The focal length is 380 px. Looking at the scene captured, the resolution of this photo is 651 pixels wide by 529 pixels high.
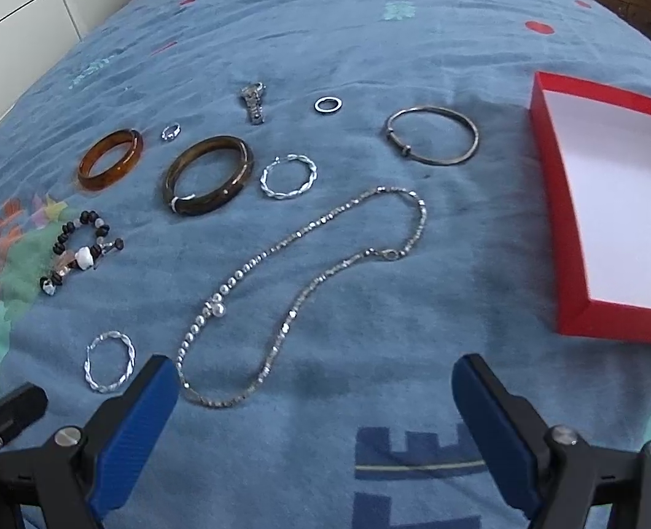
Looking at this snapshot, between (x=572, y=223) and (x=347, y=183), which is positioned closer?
(x=572, y=223)

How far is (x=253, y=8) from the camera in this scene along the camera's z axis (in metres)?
0.51

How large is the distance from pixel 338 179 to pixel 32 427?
266mm

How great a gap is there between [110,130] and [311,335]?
0.33m

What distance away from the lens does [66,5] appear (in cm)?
96.5

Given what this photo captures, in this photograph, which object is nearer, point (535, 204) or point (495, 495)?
point (495, 495)

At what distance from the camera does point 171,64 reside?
42.2 centimetres

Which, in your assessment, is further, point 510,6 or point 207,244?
point 510,6

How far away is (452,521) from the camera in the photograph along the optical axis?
12.7cm

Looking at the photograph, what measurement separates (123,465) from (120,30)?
94.6cm

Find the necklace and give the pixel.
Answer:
(303, 294)

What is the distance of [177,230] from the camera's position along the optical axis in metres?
0.25

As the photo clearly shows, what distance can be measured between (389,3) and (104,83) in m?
0.44

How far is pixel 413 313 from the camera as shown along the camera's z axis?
0.18m

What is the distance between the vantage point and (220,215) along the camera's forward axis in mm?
246

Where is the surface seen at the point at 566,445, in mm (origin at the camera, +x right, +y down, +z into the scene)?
(53, 40, 64)

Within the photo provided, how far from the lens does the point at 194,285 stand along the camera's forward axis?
219 millimetres

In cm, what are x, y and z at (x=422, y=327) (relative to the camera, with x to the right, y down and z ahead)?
(4.7, 3.1, 17.9)
